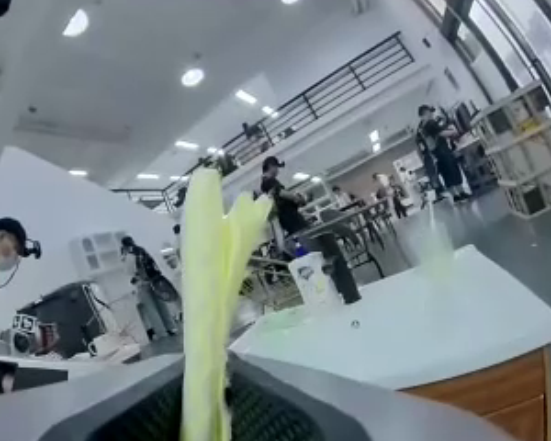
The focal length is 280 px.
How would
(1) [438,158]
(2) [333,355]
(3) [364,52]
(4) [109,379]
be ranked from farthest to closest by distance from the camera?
1. (3) [364,52]
2. (1) [438,158]
3. (2) [333,355]
4. (4) [109,379]

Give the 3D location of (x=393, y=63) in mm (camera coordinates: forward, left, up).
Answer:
(5269, -2556, 3185)

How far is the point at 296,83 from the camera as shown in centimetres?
601.2

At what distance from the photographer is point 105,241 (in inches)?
148.83

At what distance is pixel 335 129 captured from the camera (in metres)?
5.928

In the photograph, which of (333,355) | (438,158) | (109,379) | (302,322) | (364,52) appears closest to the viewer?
(109,379)

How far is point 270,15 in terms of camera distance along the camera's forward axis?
4.540m

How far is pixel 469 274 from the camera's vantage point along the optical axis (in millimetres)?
482

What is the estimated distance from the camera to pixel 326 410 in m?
0.069

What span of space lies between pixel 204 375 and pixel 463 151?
4842mm

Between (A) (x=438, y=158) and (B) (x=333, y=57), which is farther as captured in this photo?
(B) (x=333, y=57)

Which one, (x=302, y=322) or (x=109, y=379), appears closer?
(x=109, y=379)

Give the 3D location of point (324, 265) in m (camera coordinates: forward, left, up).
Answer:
(0.666, -0.117, -0.107)

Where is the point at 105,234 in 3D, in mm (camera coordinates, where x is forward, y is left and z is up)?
(3843, 2669, -231)

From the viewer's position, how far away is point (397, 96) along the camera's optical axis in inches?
213.13

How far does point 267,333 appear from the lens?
2.232ft

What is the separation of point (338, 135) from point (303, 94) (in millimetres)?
1219

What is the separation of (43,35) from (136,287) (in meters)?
3.247

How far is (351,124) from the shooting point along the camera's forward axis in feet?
19.112

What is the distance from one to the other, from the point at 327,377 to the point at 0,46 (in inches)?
92.69

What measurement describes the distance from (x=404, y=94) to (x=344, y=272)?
5.972 meters

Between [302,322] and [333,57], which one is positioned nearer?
[302,322]

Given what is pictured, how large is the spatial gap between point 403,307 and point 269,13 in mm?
5643
